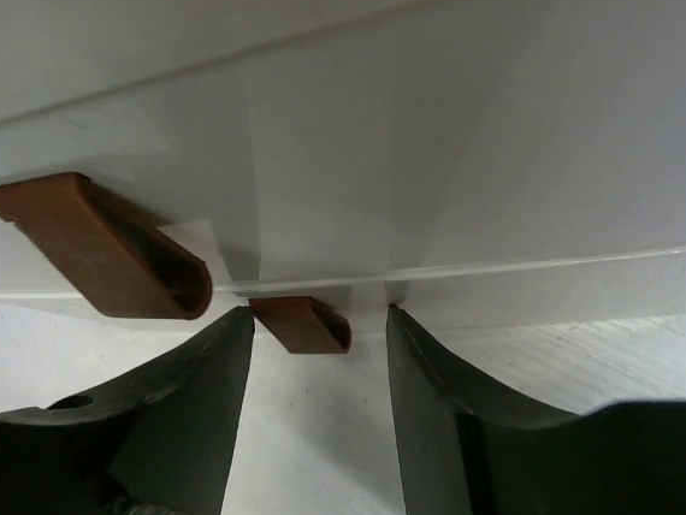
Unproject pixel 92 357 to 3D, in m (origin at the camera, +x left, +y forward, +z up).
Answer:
(0.128, 0.236, -0.051)

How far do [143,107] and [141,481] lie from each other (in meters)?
0.052

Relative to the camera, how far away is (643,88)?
62 mm

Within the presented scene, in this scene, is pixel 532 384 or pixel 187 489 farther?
pixel 532 384

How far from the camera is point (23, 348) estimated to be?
25.6 cm

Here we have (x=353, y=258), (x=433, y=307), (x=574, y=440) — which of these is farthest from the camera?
(x=433, y=307)

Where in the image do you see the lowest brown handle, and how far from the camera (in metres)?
[300,324], 0.145 metres

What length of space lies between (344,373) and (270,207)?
11.0 cm

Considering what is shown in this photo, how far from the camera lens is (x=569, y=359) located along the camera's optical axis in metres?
0.158

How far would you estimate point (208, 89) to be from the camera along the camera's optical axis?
0.062 meters

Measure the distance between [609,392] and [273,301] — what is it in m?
0.112

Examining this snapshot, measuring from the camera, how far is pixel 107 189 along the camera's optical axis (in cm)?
8.1

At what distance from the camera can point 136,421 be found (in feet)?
0.213

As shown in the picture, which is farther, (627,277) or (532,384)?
(532,384)

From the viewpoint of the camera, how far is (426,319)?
161 millimetres

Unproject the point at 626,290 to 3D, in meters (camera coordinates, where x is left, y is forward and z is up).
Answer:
(-0.079, 0.130, -0.009)

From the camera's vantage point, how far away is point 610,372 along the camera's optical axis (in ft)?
0.501
